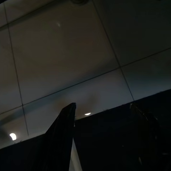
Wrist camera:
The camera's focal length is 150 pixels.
the point at (x=42, y=36) further from lens than the point at (x=130, y=163)
yes
Looking at this photo, what's the depth of the point at (x=77, y=37)?
approximately 78.1 centimetres
Please tell me the depth of the point at (x=20, y=11) as seen from the camera.
approximately 88.3 centimetres
distance from camera to the point at (x=28, y=14)?
approximately 86.6 centimetres
What depth would a depth sensor at the camera report for the point at (x=90, y=77)?
approximately 70.1 centimetres
From the camera, how far is the point at (x=29, y=95)?
approximately 77.2 centimetres
What is the Euclidean distance between the point at (x=20, y=11) and the point at (x=77, y=37)?
approximately 39.9 centimetres
Find the real distance, not the image one, between the point at (x=28, y=14) and the point at (x=42, y=36).
approximately 17.4 centimetres
